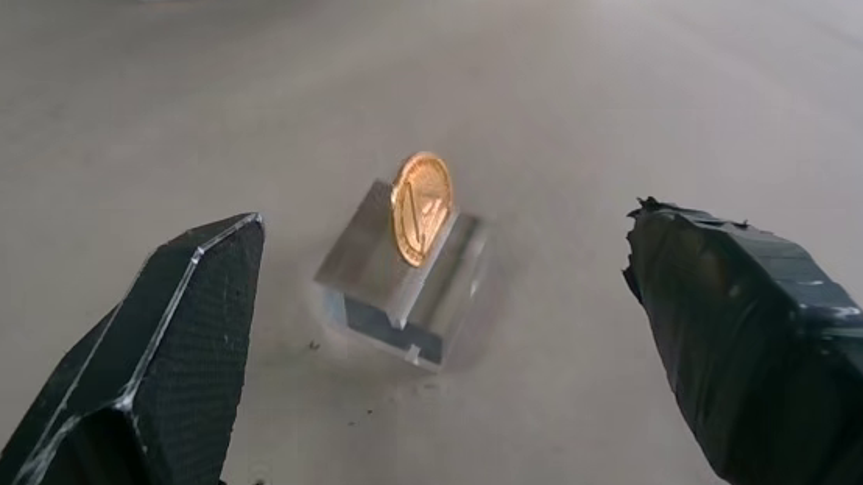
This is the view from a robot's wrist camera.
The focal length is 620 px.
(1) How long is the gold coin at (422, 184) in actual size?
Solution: 0.023 meters
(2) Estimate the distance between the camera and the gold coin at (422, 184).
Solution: 0.129 meters
